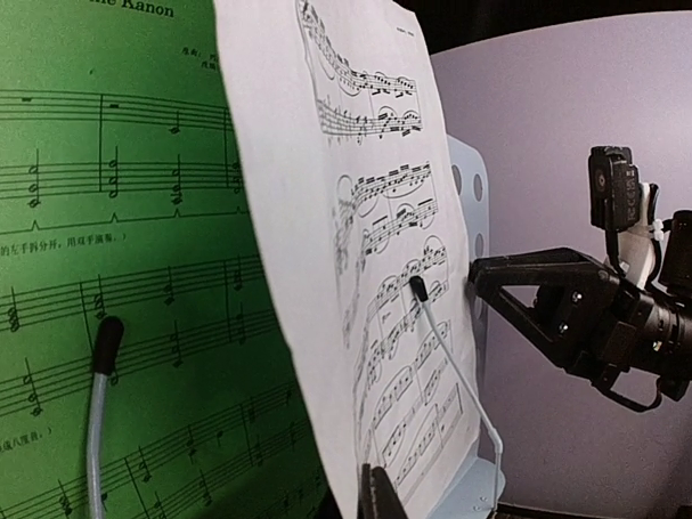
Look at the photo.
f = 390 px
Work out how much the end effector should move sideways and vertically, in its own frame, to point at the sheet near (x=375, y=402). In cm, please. 0.7 right / 2.1 down
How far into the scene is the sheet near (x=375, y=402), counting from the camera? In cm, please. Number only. 15.2
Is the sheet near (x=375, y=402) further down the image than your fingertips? no
